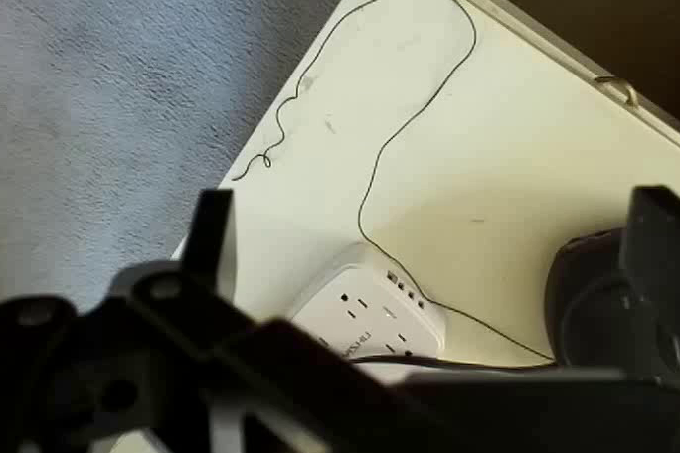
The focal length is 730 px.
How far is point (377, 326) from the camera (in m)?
0.531
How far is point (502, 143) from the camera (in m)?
0.525
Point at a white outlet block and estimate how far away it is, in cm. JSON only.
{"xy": [361, 308], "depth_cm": 53.1}
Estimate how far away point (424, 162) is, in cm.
54.1
